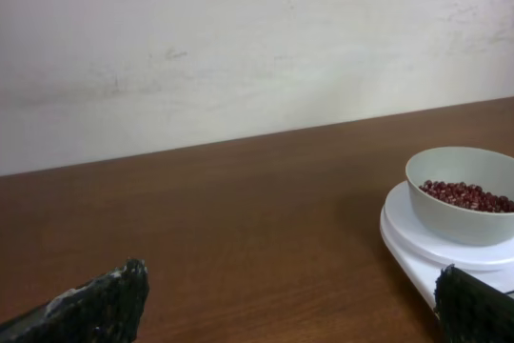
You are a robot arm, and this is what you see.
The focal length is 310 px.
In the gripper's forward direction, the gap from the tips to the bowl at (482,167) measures 23.1cm.
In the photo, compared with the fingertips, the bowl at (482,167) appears higher.
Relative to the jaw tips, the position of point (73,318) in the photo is lower.
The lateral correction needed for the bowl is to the right.
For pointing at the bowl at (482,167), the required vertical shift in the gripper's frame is down.
